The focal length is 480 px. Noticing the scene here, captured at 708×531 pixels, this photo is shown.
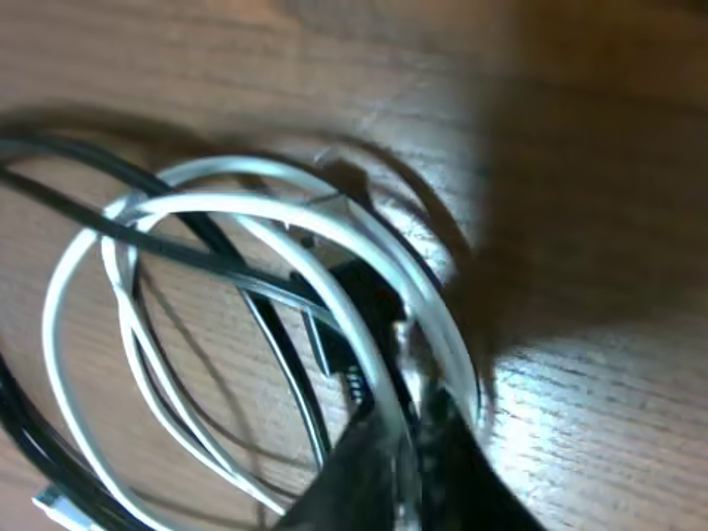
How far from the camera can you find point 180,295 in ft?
0.401

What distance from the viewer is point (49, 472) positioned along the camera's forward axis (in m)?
0.178

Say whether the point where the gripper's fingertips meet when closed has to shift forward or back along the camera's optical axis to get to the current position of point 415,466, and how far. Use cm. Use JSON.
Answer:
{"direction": "back", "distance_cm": 2.5}

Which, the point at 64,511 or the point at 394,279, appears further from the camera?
the point at 64,511

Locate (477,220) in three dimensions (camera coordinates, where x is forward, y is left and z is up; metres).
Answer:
(0.085, -0.022, 0.008)

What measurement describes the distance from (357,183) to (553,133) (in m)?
0.036

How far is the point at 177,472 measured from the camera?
160mm

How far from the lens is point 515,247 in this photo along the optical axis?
3.30 inches

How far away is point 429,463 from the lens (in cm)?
6.5

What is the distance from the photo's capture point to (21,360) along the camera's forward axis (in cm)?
16.5

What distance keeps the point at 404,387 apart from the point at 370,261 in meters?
0.027

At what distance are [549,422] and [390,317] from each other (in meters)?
0.040

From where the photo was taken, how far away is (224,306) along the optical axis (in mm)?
118

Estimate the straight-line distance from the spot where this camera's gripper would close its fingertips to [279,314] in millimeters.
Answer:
38

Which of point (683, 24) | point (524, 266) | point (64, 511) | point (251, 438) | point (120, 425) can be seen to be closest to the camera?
point (683, 24)

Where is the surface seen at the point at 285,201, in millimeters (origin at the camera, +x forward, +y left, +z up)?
(89, 12, 12)

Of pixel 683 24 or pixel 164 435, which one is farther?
pixel 164 435

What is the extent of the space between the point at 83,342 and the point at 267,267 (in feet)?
0.252

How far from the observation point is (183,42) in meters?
0.092

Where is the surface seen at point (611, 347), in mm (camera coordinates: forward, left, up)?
(85, -48, -15)

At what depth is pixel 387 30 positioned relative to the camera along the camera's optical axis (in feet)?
0.253

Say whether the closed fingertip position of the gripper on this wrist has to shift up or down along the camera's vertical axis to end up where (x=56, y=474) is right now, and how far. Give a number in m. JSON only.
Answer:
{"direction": "down", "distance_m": 0.040}

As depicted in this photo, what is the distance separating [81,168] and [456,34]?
0.091 metres

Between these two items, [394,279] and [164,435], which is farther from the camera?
[164,435]

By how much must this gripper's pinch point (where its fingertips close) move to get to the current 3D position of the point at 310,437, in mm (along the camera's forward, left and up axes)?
(26, 18, -8)

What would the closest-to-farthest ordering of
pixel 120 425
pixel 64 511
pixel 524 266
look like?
pixel 524 266
pixel 120 425
pixel 64 511

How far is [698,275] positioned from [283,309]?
81 millimetres
